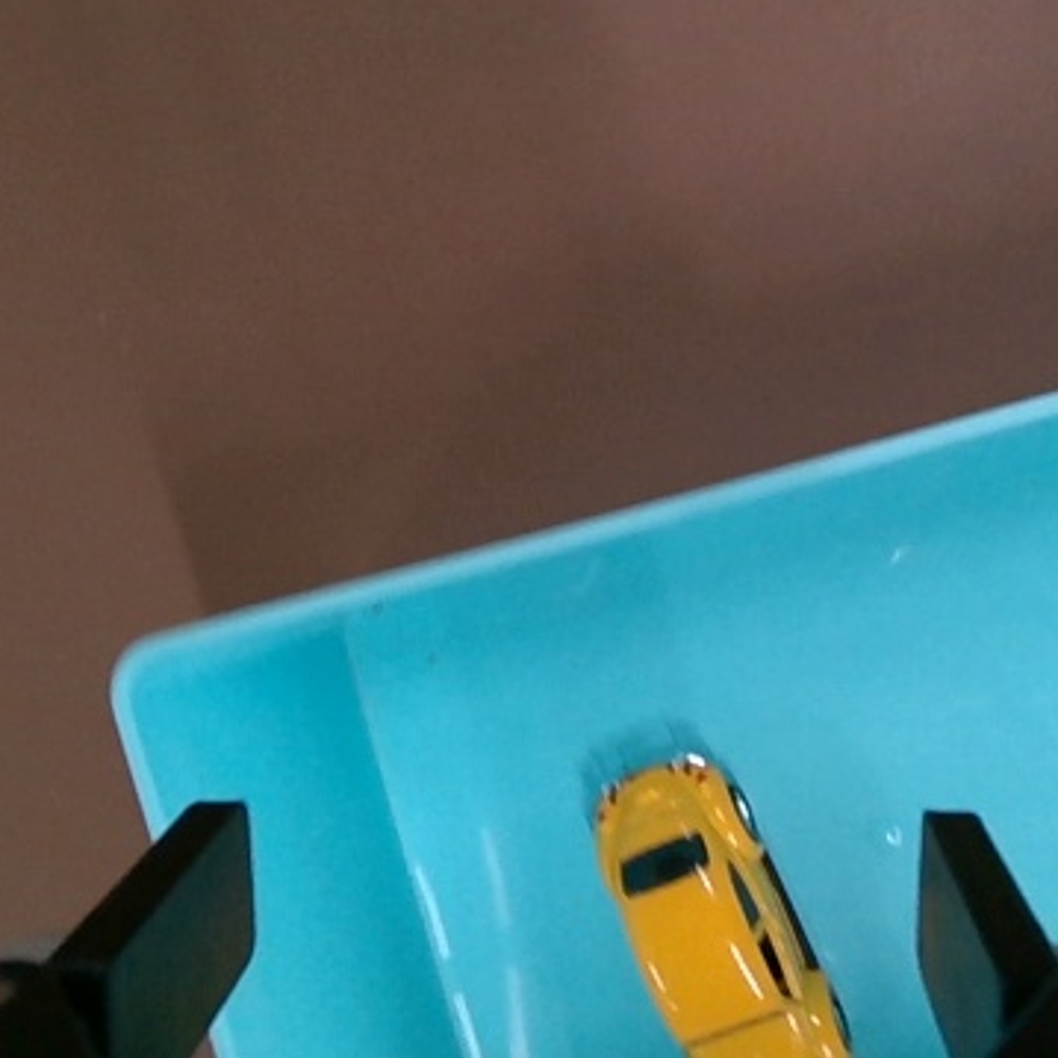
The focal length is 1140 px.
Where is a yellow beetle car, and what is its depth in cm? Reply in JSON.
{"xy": [729, 938], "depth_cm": 31.5}
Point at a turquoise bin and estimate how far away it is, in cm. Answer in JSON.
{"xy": [1050, 593], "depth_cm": 33.1}
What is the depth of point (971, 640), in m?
0.335
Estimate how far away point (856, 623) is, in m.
0.340
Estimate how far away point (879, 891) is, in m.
0.342
